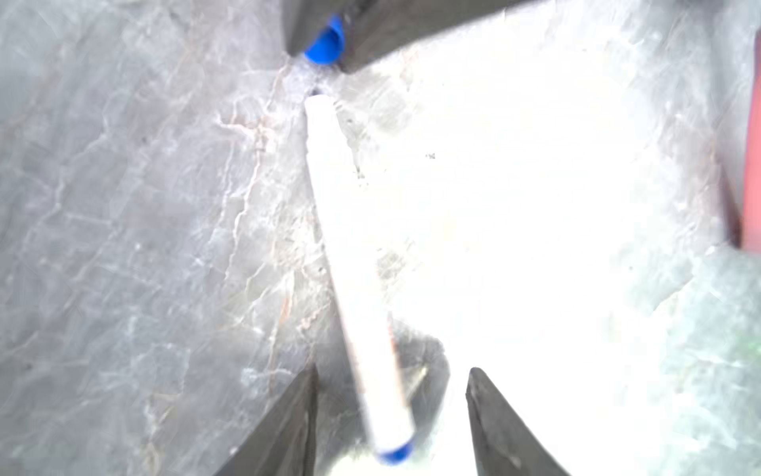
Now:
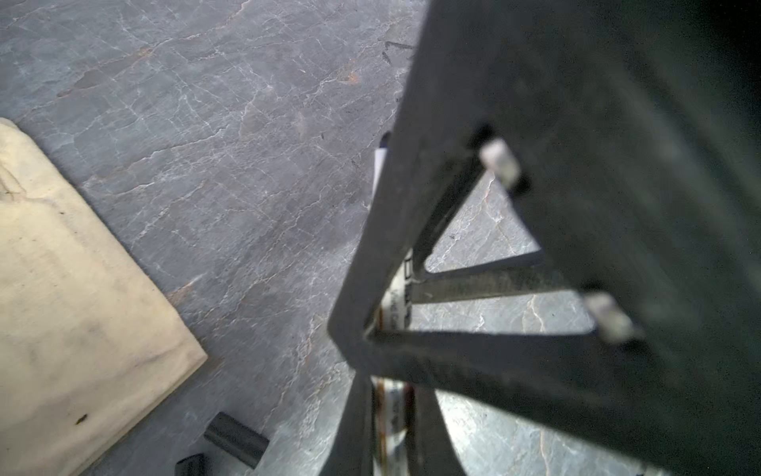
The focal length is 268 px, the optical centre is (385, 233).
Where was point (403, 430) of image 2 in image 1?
moved
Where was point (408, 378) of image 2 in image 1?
moved
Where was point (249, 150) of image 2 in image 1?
out of view
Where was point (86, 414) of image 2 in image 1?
out of view
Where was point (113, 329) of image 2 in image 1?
out of view
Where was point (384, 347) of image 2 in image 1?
moved
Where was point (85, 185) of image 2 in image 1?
out of view
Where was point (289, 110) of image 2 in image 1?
out of view
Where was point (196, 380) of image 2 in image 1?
out of view
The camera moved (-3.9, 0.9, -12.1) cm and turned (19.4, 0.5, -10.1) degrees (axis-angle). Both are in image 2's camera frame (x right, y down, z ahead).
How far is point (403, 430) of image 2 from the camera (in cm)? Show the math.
Match in image 1: it moved, so can't triangulate
Depth ≈ 7.2 cm
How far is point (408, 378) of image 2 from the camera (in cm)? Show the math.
Match in image 1: it moved, so can't triangulate
Depth ≈ 6.3 cm
